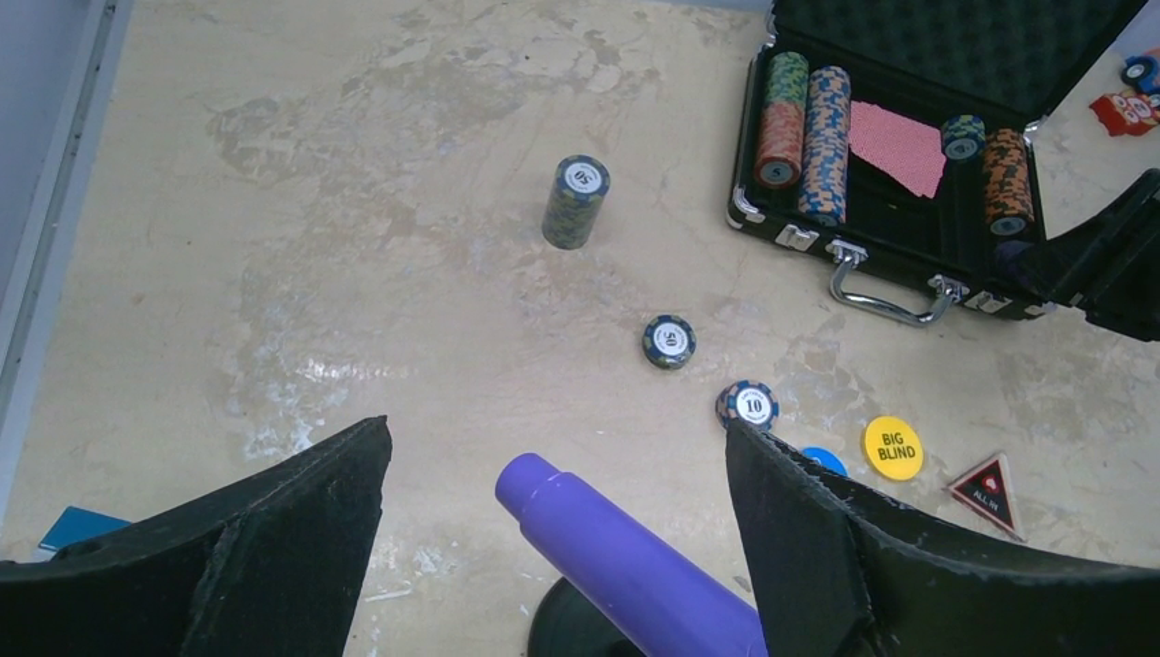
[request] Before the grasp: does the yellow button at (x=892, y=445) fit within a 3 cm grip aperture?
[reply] No
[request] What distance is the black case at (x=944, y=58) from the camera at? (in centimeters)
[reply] 56.8 cm
